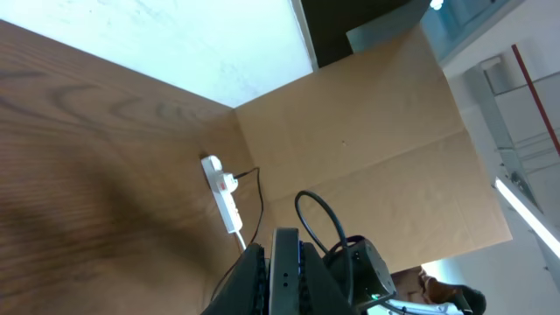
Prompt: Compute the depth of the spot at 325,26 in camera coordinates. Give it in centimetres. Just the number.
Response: 83.9

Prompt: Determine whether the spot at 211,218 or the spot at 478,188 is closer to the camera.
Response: spot at 211,218

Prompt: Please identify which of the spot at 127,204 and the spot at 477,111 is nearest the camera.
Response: spot at 127,204

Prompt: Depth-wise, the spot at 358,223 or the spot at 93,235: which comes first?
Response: spot at 93,235

